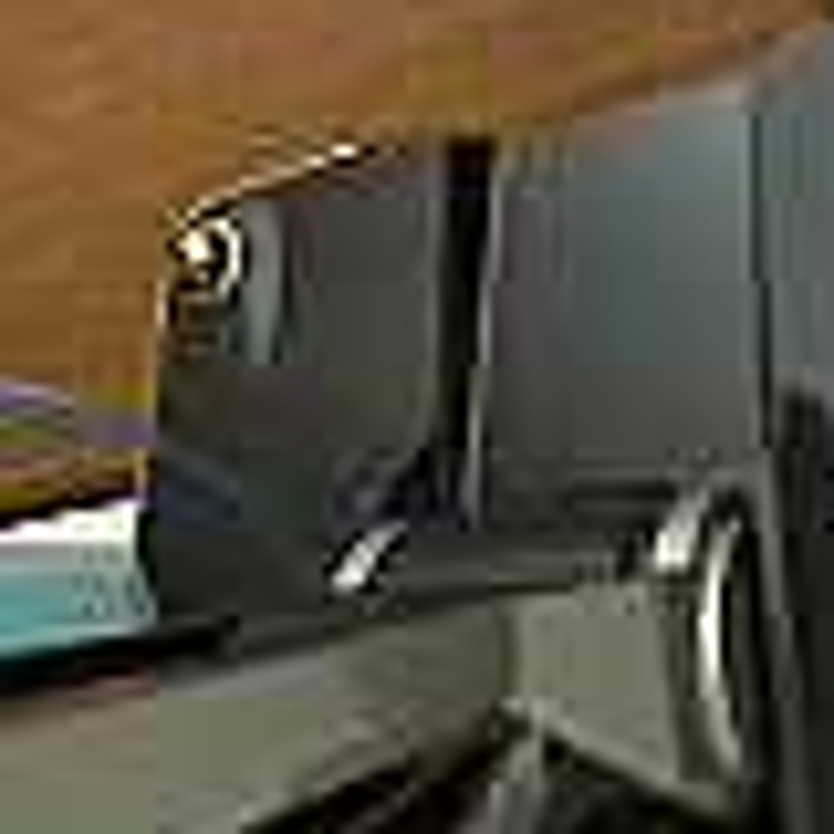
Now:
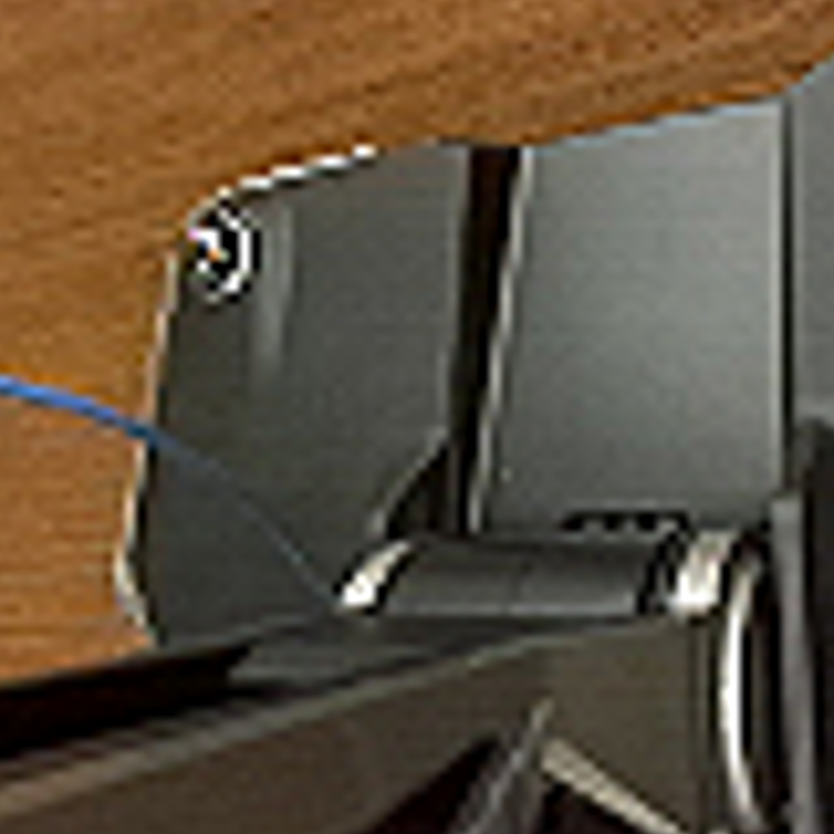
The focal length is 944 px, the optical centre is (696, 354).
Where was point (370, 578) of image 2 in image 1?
[359, 561]
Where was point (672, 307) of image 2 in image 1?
[651, 284]
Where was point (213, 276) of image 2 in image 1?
[201, 277]
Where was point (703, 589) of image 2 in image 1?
[681, 547]
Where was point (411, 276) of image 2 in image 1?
[395, 268]
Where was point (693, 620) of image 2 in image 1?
[671, 578]
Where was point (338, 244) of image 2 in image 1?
[324, 242]
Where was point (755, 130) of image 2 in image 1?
[725, 105]
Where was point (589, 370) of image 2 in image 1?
[572, 350]
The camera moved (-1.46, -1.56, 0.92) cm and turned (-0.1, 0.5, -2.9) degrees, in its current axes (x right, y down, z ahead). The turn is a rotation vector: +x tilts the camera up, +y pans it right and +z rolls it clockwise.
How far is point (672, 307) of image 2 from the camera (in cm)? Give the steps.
Same point in image 1: (651, 284)
Lens distortion: small
Corrected for the turn = (651, 284) rotated by (0.1, -0.5, 2.9) degrees = (646, 280)
Parallax in y = 280 - 307 = -27 px
Pixels from centre = 280 - 354 = -74 px
Depth = (focal length * move down - pixels from centre * move ahead) / parallax = (944 * (-1.56) - (-74) * 0.92) / (-27) = (-1472.64 - (-68.08)) / (-27) = -1404.56 / (-27) = 52.0 cm
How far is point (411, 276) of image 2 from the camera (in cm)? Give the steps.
Same point in image 1: (395, 268)
Lens distortion: small
Corrected for the turn = (395, 268) rotated by (0.1, -0.5, 2.9) degrees = (391, 251)
Parallax in y = 251 - 276 = -25 px
Pixels from centre = 251 - 354 = -103 px
Depth = (focal length * move down - pixels from centre * move ahead) / parallax = (944 * (-1.56) - (-103) * 0.92) / (-25) = (-1472.64 - (-94.76)) / (-25) = -1377.88 / (-25) = 55.1 cm
